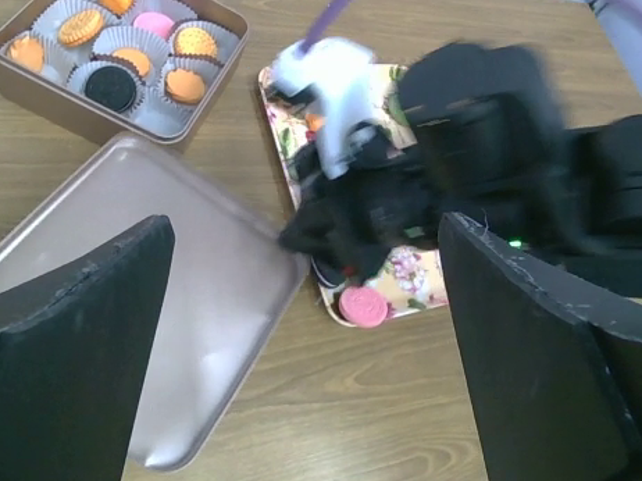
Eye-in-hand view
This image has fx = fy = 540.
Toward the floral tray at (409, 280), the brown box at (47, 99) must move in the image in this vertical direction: down.
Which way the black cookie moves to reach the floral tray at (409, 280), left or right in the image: right.
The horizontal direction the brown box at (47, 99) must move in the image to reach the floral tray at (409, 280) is right.
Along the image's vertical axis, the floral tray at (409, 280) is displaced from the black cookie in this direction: down.
